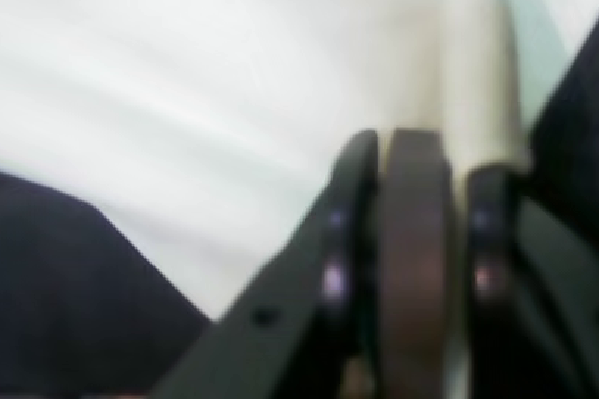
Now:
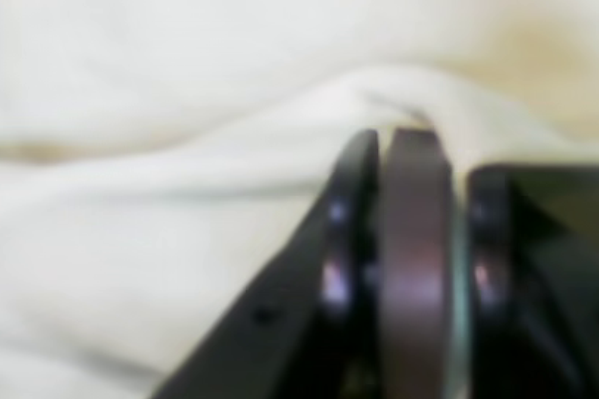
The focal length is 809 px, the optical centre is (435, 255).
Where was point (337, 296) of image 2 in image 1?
on the gripper
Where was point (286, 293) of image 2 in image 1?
on the gripper
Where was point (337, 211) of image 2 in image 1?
on the gripper
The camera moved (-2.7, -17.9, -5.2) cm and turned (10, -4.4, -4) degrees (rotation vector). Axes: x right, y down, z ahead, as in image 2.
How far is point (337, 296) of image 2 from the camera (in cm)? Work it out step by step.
Match in image 1: it moves with the camera, so can't triangulate
Depth by eye ≈ 9.0 cm
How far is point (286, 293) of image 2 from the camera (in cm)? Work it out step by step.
Match in image 1: it moves with the camera, so can't triangulate
Depth by eye ≈ 8.9 cm
